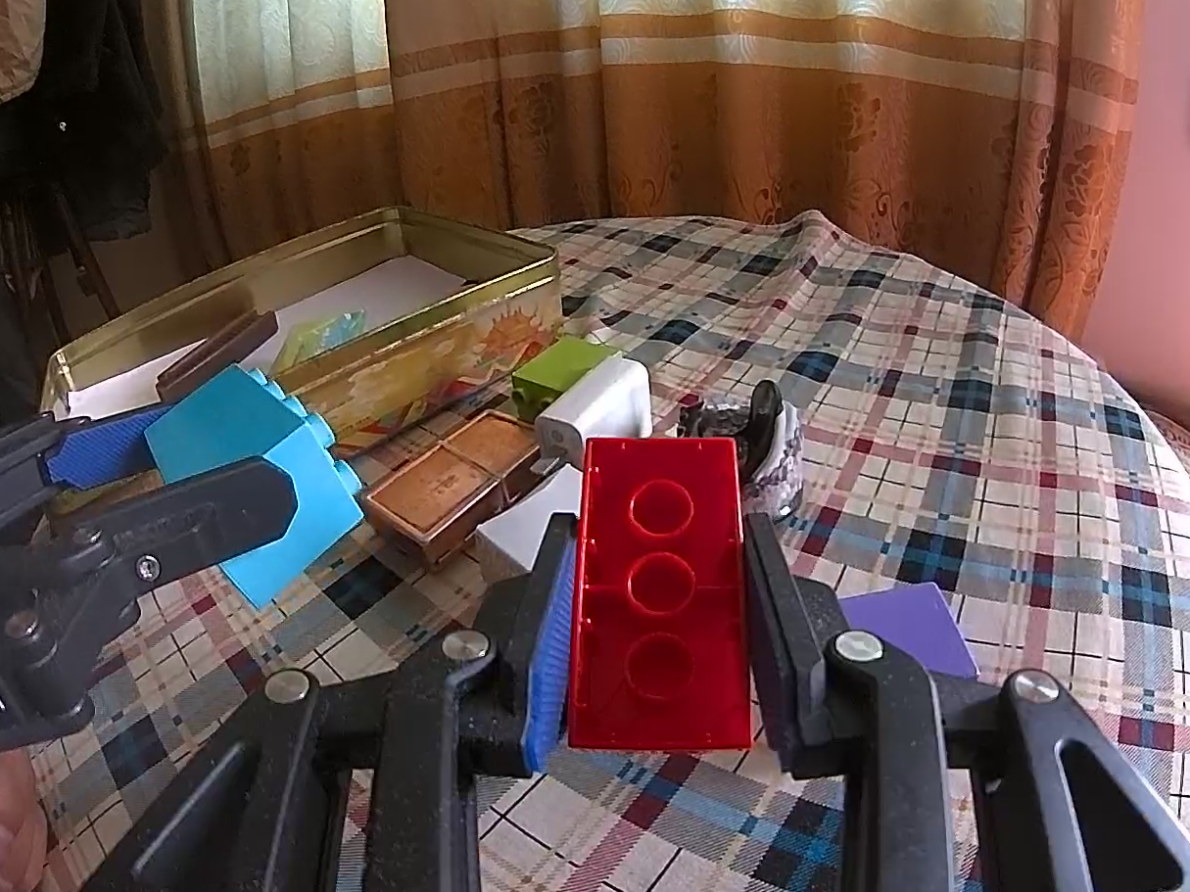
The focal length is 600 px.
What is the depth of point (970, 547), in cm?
18.3
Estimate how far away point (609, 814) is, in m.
0.118
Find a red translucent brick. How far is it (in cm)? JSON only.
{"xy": [660, 583], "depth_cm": 10.9}
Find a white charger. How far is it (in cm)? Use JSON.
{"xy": [595, 411], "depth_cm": 21.4}
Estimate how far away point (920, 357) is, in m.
0.294
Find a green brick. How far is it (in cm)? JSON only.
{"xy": [555, 375], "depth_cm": 24.5}
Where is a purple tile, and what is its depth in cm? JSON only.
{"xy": [908, 627], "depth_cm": 14.2}
